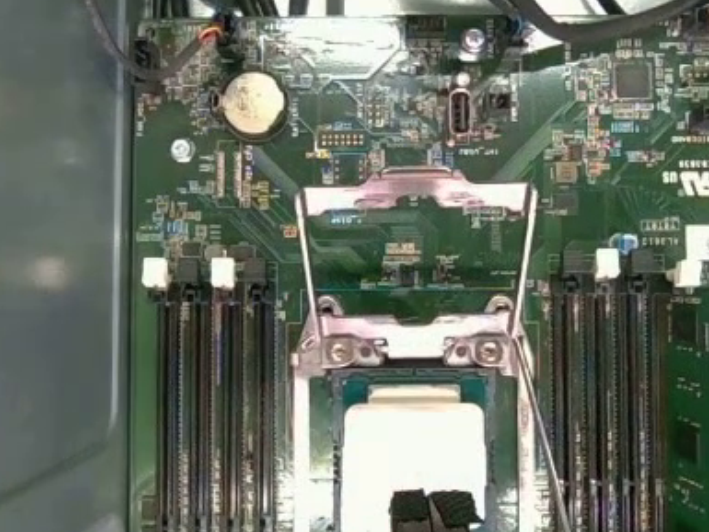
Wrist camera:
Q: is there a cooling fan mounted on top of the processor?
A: No, its top is uncovered by any fan.
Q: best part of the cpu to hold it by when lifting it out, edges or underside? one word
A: Edges
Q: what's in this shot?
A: A green motherboard seen from above, with a processor in its socket, a raised metal retention frame, memory slots on both sides and a round coin-cell battery near the top left.
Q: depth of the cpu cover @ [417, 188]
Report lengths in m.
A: The depth is 0.234 meters.
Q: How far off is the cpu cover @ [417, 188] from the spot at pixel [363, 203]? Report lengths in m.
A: Best guess: 0.018 meters.
